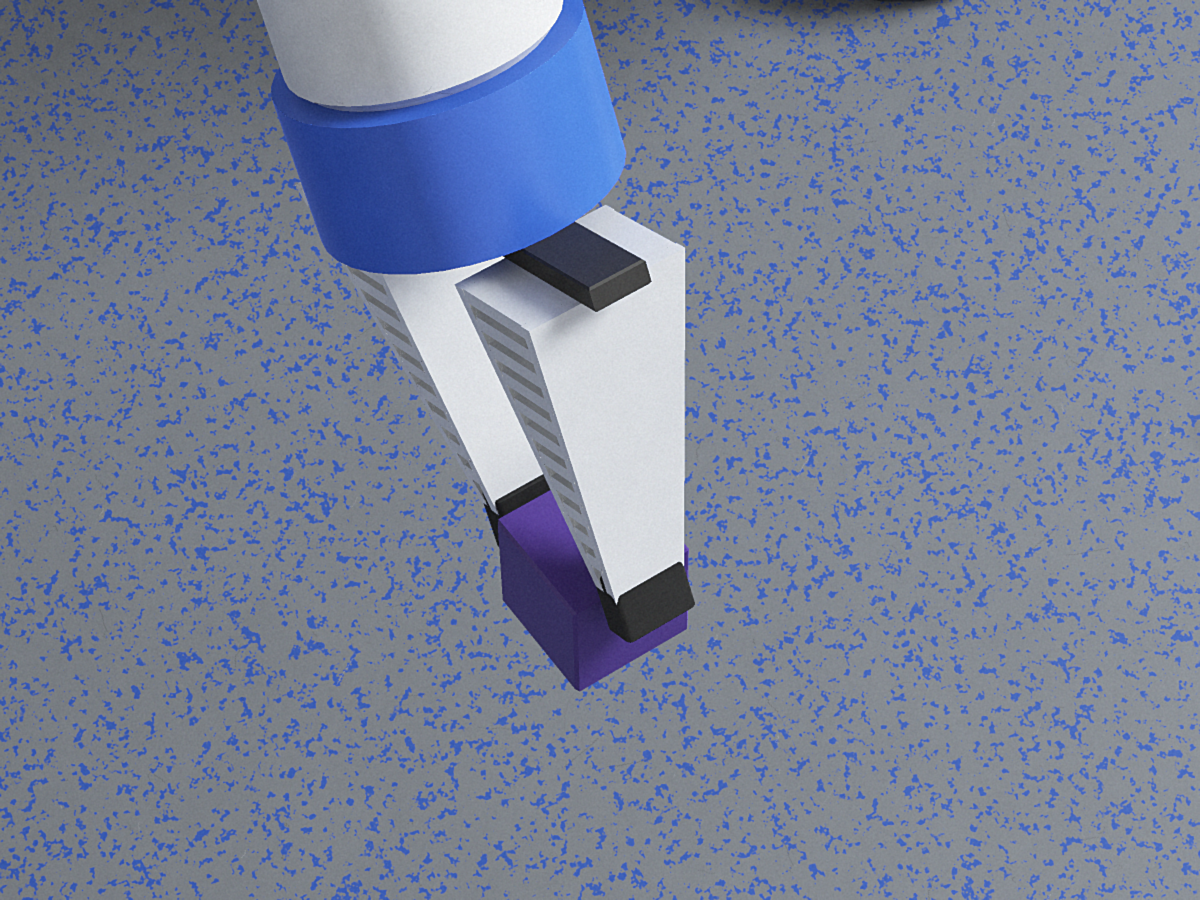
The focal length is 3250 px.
Quick one: depth of pixel x=368, y=106?

672 mm

Quick one: depth of pixel x=694, y=800?

957 mm

Quick one: depth of pixel x=437, y=371?

754 mm

Quick one: depth of pixel x=499, y=469?

772 mm

Quick one: depth of pixel x=649, y=296?

682 mm

Quick one: depth of pixel x=552, y=670?

973 mm

What's the camera depth reading for pixel x=655, y=449?

711 mm

